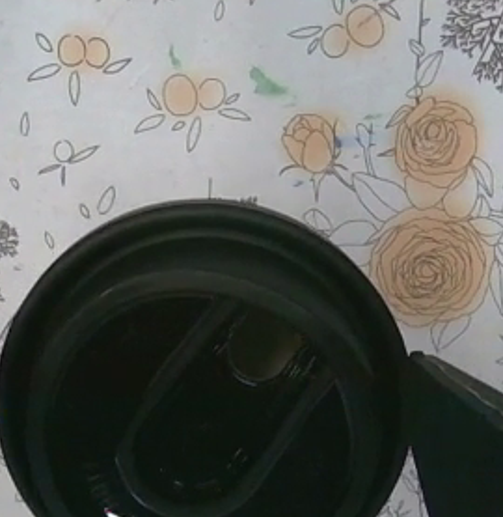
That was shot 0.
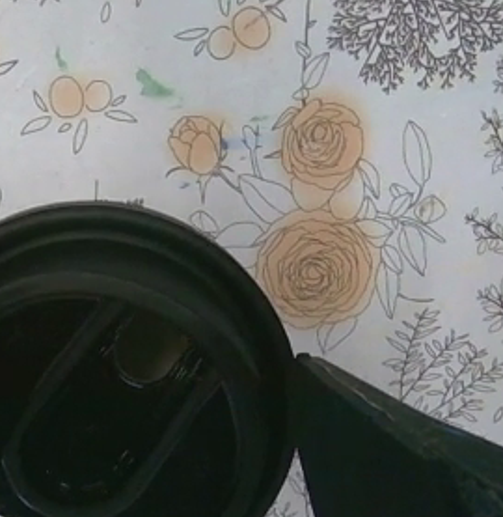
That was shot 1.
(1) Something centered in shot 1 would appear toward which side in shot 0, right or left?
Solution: right
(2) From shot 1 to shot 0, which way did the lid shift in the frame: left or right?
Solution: right
